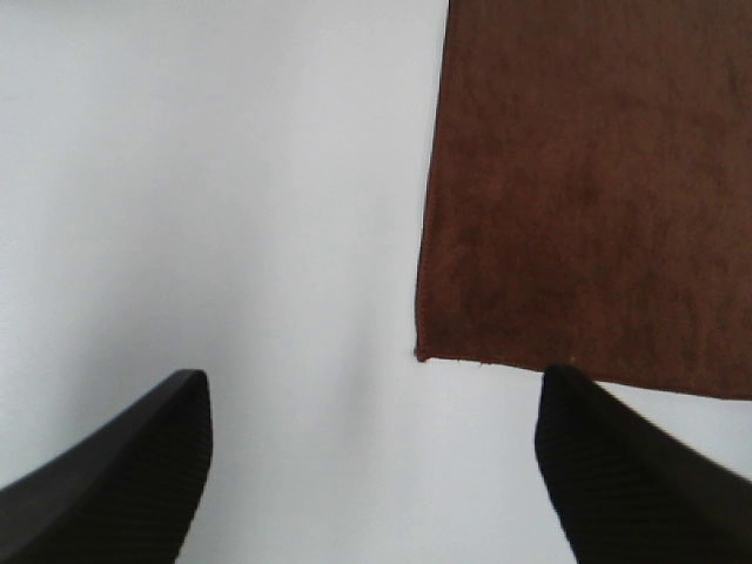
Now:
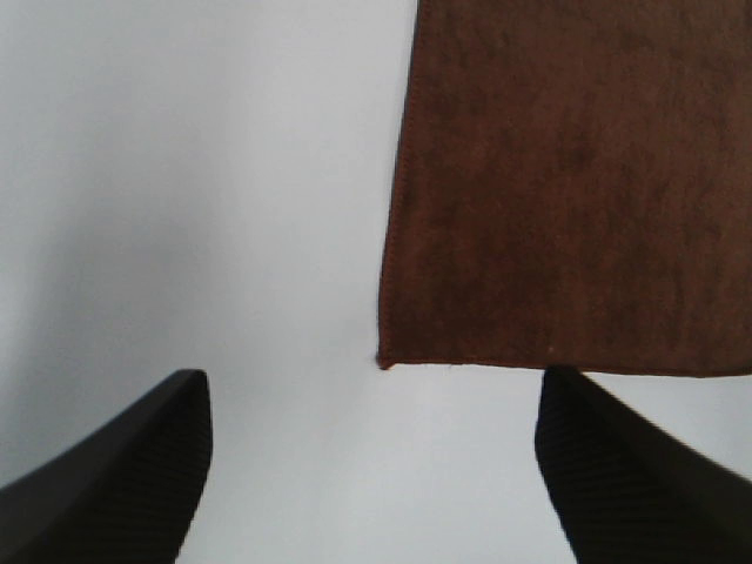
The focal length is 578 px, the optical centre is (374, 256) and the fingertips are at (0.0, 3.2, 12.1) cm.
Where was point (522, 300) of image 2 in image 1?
[542, 312]
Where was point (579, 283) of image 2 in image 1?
[595, 302]
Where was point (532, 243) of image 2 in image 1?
[549, 263]
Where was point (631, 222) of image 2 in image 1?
[640, 251]
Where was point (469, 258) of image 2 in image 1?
[493, 272]
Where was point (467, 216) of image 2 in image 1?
[489, 237]
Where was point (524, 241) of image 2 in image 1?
[541, 261]
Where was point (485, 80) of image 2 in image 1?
[499, 129]
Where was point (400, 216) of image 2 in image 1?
[431, 233]
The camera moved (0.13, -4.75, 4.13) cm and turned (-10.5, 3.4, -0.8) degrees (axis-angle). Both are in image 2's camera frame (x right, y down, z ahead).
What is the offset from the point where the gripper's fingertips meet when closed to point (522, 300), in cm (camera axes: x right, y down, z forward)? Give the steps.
In image 1: (542, 312)
Lens distortion: small
Without the rotation = (542, 312) rotated by (10.5, -3.4, 0.8) degrees = (505, 208)
Parallax in y = 208 - 300 = -92 px
Pixels from centre = 208 - 256 = -48 px
Depth = (focal length * move down - pixels from centre * move ahead) / parallax = (578 * (-4.75) - (-48) * 4.13) / (-92) = (-2745.5 - (-198.24)) / (-92) = -2547.26 / (-92) = 27.7 cm
Right of the camera = (x - centre x) * depth / focal length = (522 - 374) * 27.7 / 578 = 7.1 cm
Down from the camera = (y - centre y) * depth / focal length = (300 - 256) * 27.7 / 578 = 2.1 cm
Offset = (right, down, depth) - fingertips = (7.1, 2.1, 27.7) - (0.0, 3.2, 12.1) = (7.1, -1.1, 15.6) cm
If I closed now, would that point be between the fingertips? no
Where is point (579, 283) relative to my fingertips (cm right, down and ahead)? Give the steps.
In image 1: (595, 302)
Lens distortion: small
Without the rotation = (595, 302) rotated by (10.5, -3.4, 0.8) degrees = (557, 199)
Parallax in y = 199 - 283 = -84 px
Pixels from centre = 199 - 256 = -57 px
Depth = (focal length * move down - pixels from centre * move ahead) / parallax = (578 * (-4.75) - (-57) * 4.13) / (-84) = (-2745.5 - (-235.41)) / (-84) = -2510.09 / (-84) = 29.9 cm
Right of the camera = (x - centre x) * depth / focal length = (579 - 374) * 29.9 / 578 = 10.6 cm
Down from the camera = (y - centre y) * depth / focal length = (283 - 256) * 29.9 / 578 = 1.4 cm
Offset = (right, down, depth) - fingertips = (10.6, 1.4, 29.9) - (0.0, 3.2, 12.1) = (10.6, -1.8, 17.8) cm
If I closed now, would that point be between the fingertips? no
